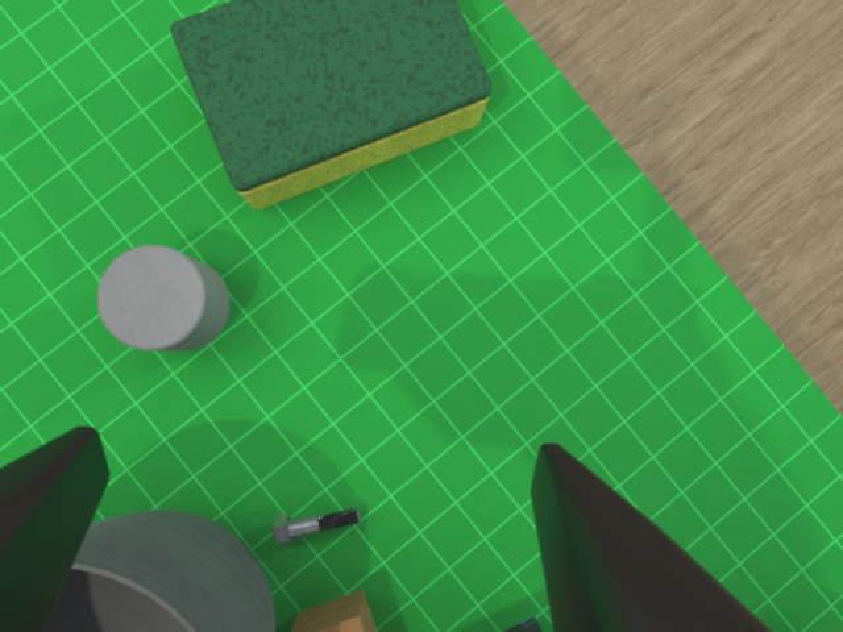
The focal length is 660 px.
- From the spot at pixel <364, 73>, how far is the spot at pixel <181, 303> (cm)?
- 9.3 centimetres
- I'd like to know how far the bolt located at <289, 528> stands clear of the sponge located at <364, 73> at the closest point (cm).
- 10.8 centimetres
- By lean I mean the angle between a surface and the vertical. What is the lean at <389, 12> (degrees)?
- 90 degrees
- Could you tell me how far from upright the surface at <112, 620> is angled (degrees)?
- 90 degrees
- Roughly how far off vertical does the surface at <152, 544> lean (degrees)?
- 3 degrees
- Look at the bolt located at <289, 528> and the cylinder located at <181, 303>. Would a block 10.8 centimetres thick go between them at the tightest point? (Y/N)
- N
